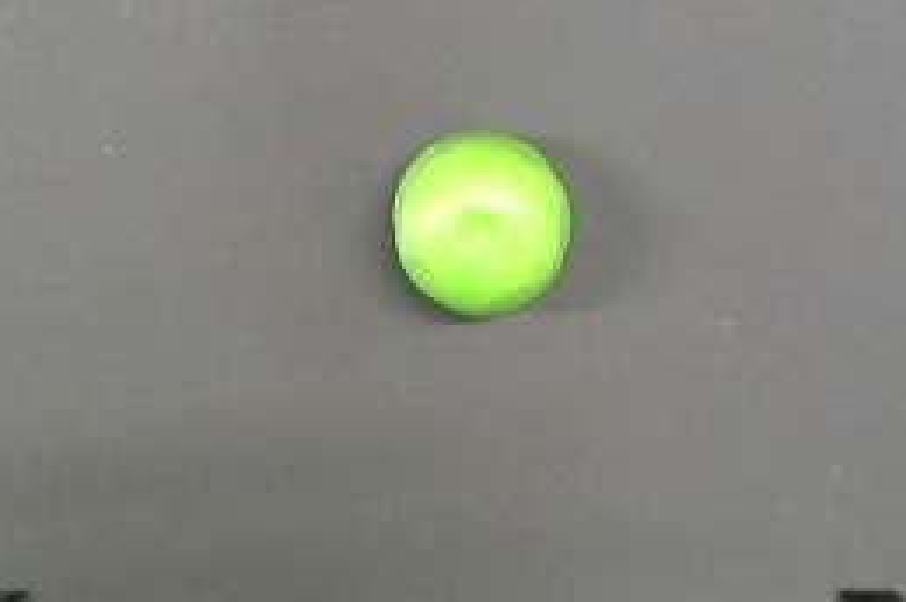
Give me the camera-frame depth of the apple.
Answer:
54.7 cm.
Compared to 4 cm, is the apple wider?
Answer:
Yes.
